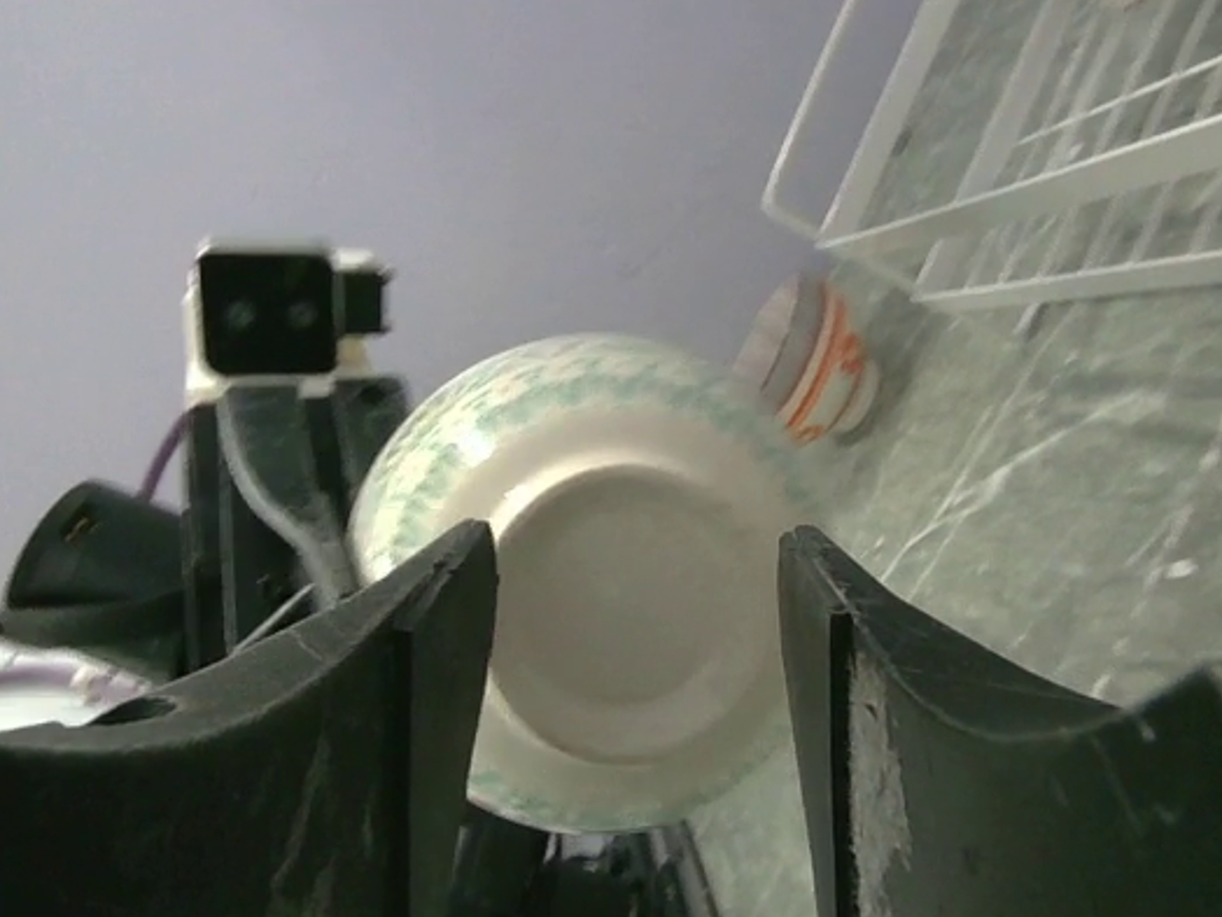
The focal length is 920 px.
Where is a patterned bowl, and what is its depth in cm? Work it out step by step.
Location: (635, 486)
Edges: (503, 356), (712, 793)
Apparent size = √((712 - 503)² + (793 - 356)²) = 484 px
True size ≈ 9.3 cm
Distance = focal length × true size / apparent size = 920 × 9.3 / 484 = 17.7 cm
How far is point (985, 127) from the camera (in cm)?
58.4
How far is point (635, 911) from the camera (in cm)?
54.0
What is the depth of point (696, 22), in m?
0.78
